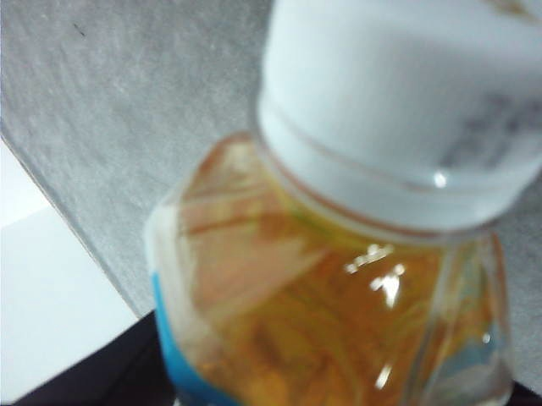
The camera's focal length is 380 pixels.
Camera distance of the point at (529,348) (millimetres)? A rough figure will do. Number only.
205

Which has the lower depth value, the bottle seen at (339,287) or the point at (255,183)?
bottle seen at (339,287)

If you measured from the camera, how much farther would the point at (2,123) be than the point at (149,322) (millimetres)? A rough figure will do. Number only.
479

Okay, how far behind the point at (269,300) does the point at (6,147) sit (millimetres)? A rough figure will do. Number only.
503

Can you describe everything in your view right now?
A bottle with a white cap and an orange-amber body fills much of the view, blurry because it is so close to the camera. Behind it is a grey surface, with a white area on the left side. Dark shapes show at the bottom edge, on either side of the bottle.

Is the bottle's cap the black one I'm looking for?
No, the cap is white.

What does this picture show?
It shows a blurry close-up of a white-capped bottle with an orange-amber body in front of a grey surface.

